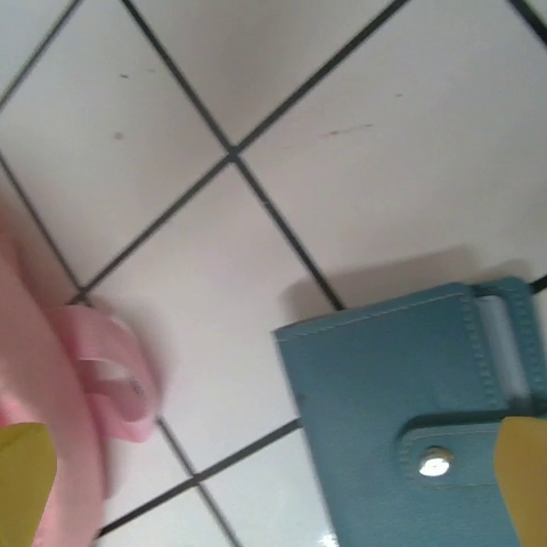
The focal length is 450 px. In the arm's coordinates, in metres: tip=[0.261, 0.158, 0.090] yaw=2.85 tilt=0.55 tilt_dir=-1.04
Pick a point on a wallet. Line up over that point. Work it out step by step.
Wallet: at (401, 386)
Spot straight below the gripper: (347, 365)
Offset right in the picture ≈ 0.017 m
Offset up in the picture ≈ -0.005 m
Picture right, in the arm's axes = (cos(yaw), sin(yaw)) = (cos(2.85), sin(2.85)) = (-0.958, 0.287)
Picture up, in the arm's axes = (-sin(yaw), cos(yaw)) = (-0.287, -0.958)
Move = offset right · picture right + offset up · picture up = 0.017 · (-0.958, 0.287) + (-0.005) · (-0.287, -0.958) = (-0.015, 0.010) m
Target = tip + move = (0.261, 0.158) + (-0.015, 0.010) = (0.246, 0.168) m
Length of the move = √((-0.015)² + 0.010²) = 0.018 m
Already lined up (within 0.02 m)? 0.018 < 0.02, so yes
